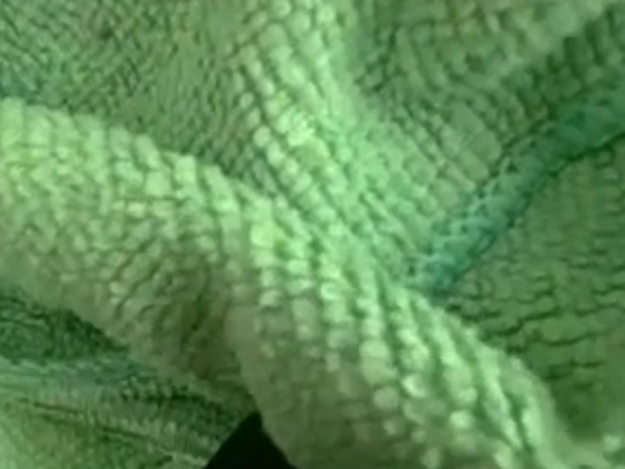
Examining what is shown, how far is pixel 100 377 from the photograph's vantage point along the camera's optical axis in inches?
3.59

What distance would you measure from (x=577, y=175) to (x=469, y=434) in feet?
0.114

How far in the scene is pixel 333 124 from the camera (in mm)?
79

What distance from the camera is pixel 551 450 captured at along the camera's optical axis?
0.058 meters

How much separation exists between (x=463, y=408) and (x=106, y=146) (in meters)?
0.047

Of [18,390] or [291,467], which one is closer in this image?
[291,467]

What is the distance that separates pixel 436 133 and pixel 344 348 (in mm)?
29

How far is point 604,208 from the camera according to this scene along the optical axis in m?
0.076

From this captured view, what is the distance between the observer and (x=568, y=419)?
2.46 inches

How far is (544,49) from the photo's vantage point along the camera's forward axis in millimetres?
74

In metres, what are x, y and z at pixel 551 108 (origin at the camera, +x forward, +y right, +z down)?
(0.078, 0.026, -0.013)

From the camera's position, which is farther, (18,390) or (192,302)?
(18,390)

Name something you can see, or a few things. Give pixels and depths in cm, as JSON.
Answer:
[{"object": "lime green towel", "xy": [419, 197], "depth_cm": 8.0}]

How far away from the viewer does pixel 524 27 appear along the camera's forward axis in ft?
0.239

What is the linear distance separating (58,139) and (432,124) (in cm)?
4.2

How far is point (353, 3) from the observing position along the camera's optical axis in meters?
0.080

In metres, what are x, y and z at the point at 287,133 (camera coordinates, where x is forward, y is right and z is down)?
(0.077, -0.003, -0.011)
